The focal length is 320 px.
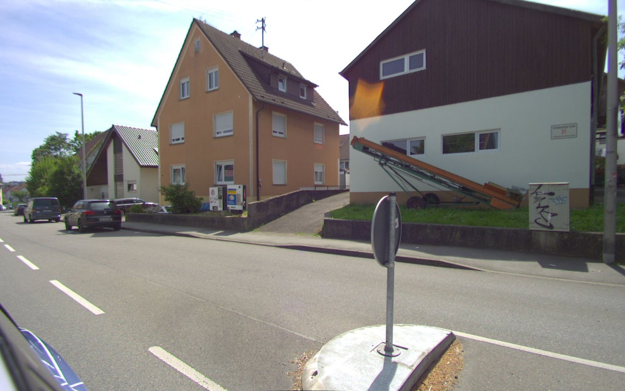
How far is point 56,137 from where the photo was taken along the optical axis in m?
78.4

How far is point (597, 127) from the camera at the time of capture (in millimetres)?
9275

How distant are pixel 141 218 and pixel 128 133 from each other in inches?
609

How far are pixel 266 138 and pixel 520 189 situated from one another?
12.9 meters

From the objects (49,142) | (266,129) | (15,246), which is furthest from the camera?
(49,142)

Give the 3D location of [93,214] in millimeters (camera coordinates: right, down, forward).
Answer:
(-10546, 956, 16008)

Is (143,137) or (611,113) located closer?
(611,113)

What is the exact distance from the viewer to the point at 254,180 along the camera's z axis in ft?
59.0

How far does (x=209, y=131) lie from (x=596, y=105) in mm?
18045

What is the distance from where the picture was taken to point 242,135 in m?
18.3

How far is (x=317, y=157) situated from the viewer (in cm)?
2286

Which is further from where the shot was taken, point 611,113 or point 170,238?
point 170,238

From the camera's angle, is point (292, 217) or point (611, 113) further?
point (292, 217)

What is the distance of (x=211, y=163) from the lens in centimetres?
2012

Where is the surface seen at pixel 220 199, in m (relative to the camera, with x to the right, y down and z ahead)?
(-3.83, 0.21, 14.22)

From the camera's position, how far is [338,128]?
25103 millimetres

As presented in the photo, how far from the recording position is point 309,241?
10.1 metres

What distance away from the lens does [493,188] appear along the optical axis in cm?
982

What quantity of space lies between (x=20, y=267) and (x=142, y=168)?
75.2ft

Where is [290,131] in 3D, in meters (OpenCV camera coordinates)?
(-1.08, -3.84, 20.54)

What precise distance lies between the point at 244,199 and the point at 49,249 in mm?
6766

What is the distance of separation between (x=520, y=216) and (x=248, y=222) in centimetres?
931

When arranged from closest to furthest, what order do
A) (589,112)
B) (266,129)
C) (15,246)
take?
(589,112) < (15,246) < (266,129)
